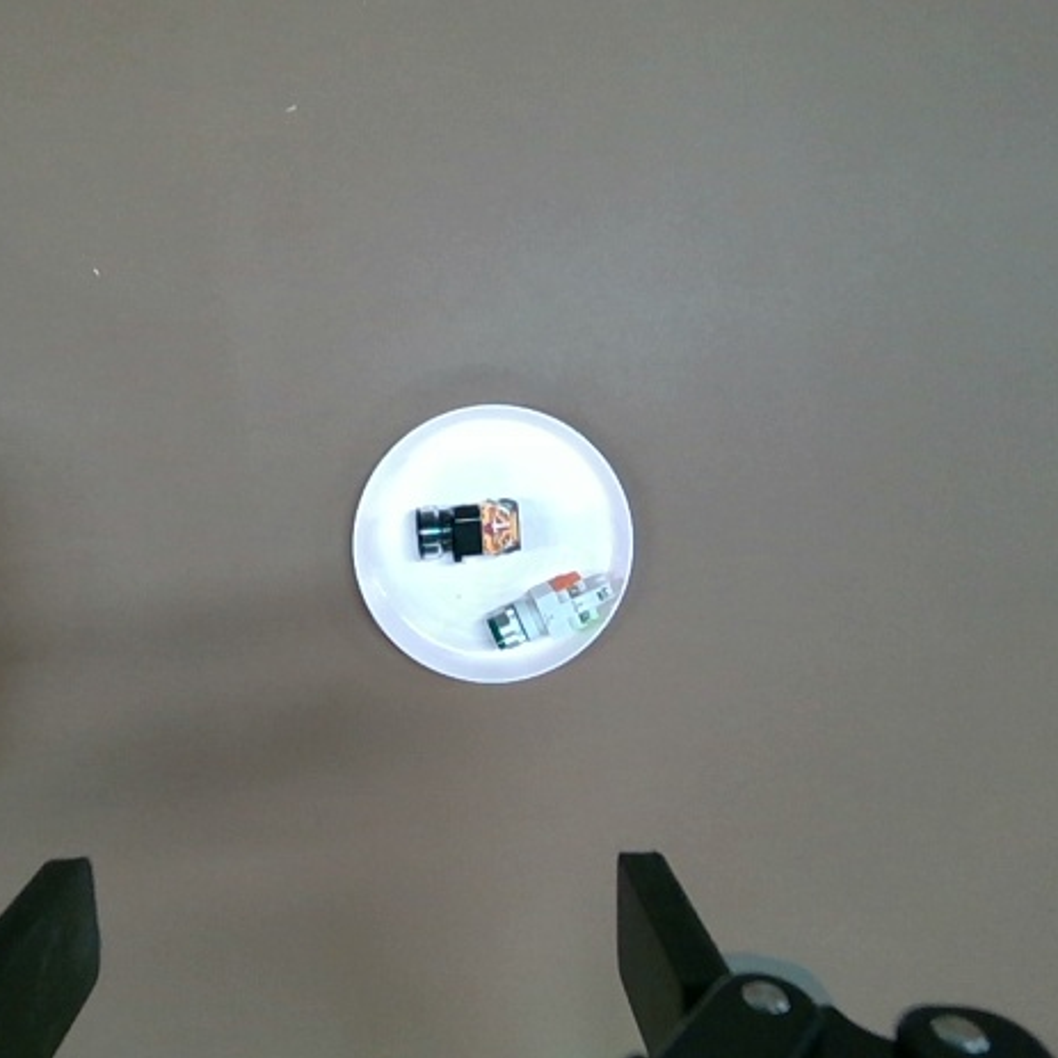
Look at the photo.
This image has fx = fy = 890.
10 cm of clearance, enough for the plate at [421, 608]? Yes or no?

No

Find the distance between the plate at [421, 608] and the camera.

Relative to the camera, the plate at [421, 608] sits at a depth of 23.9 in.

